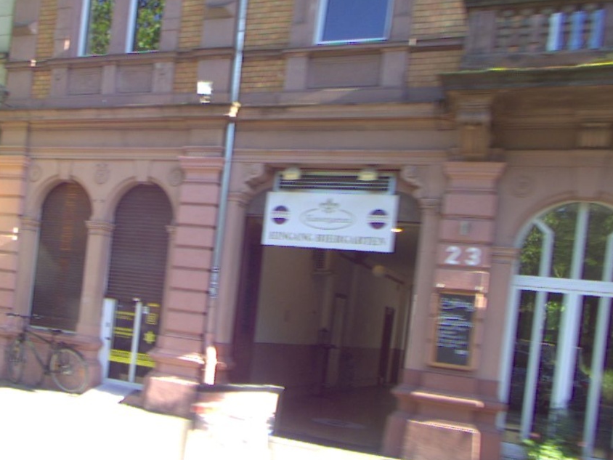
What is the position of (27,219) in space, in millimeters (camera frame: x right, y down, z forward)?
(-4617, -211, 11467)

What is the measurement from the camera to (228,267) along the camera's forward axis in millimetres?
10440

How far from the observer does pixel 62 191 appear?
1169 centimetres

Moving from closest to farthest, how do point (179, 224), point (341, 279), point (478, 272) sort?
point (478, 272)
point (179, 224)
point (341, 279)

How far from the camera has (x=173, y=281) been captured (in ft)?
34.2

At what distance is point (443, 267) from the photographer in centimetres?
946

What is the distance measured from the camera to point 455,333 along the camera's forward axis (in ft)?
30.4

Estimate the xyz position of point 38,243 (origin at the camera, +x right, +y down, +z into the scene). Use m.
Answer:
(-4.52, 0.17, 11.70)

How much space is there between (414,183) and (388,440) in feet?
10.8

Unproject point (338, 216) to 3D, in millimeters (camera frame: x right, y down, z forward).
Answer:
(422, -173, 10411)

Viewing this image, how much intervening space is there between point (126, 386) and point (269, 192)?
3597mm

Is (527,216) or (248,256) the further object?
(248,256)

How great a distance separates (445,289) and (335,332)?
332 inches

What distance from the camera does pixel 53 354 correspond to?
1079cm

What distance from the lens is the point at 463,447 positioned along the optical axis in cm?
894

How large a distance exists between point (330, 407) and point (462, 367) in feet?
16.8

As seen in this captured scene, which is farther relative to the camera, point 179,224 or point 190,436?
point 179,224

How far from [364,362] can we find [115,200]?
37.5 feet

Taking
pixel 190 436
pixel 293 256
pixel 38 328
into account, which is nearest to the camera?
pixel 190 436

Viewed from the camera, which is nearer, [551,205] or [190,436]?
[190,436]

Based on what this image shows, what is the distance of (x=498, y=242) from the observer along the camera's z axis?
9456 millimetres

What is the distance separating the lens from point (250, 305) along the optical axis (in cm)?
1174

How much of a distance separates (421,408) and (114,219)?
5511mm
